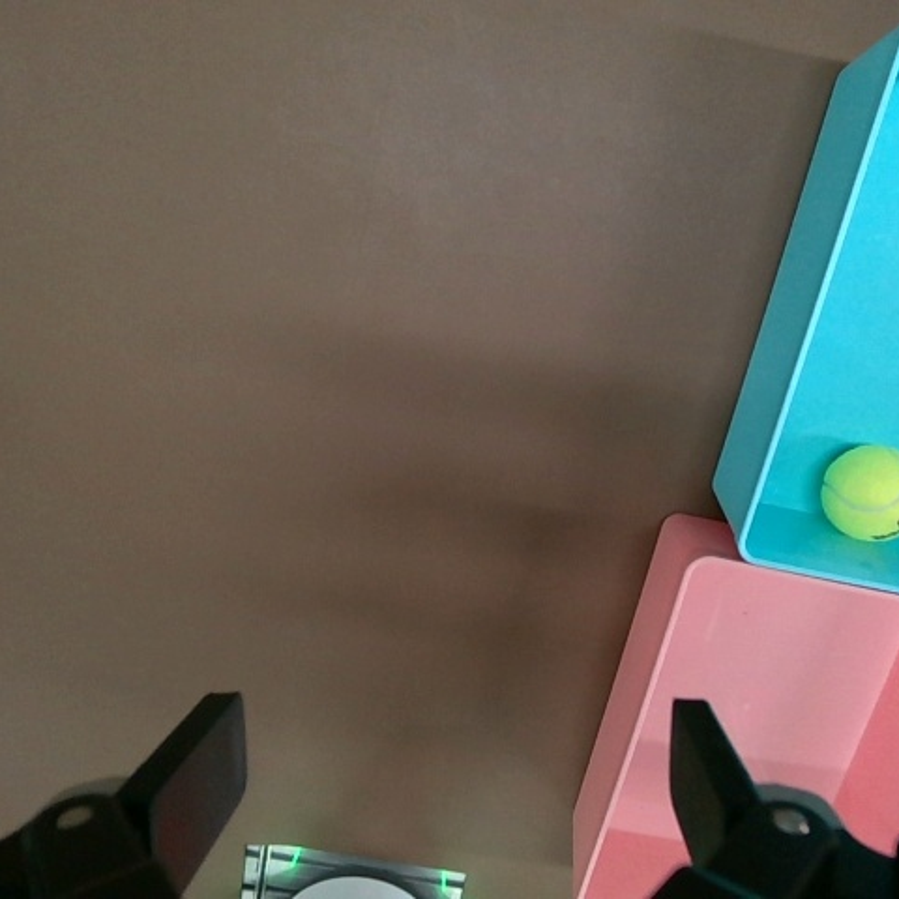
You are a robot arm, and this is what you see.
**How far must the fingertips go to be at the tennis ball (centimeters)?**
42

